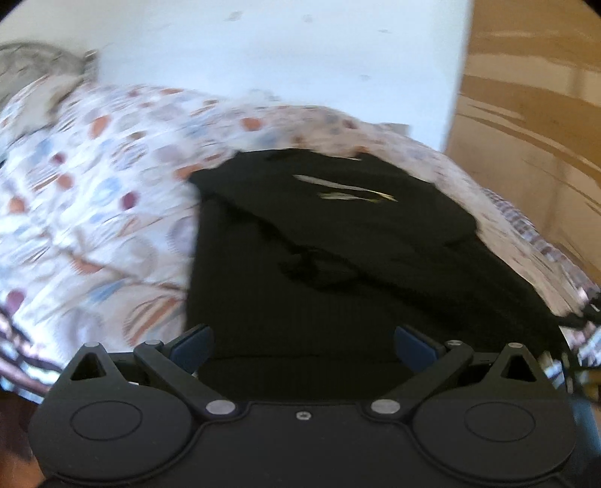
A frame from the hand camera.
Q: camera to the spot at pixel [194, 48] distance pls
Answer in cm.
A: 117.2 cm
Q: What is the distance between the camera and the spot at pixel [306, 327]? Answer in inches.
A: 9.5 in
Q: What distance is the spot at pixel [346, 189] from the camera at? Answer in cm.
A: 52.9 cm
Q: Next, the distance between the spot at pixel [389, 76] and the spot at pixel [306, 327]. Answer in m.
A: 1.659 m
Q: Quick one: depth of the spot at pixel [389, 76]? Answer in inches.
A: 53.0 in
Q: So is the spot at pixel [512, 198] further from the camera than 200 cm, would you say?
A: no
